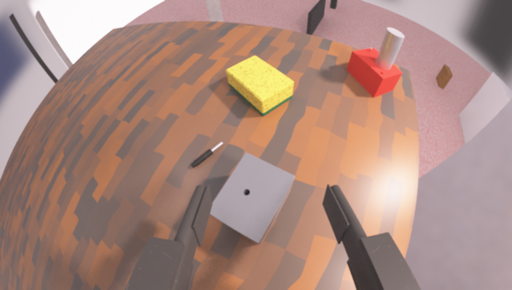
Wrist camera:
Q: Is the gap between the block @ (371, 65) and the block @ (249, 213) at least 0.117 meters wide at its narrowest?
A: Yep.
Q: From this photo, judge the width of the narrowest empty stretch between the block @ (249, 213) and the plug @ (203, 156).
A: About 0.051 meters.
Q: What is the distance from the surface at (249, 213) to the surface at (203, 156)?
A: About 0.107 meters.
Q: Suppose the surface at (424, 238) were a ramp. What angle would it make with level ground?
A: About 90 degrees.
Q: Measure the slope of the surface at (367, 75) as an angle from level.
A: About 90 degrees.
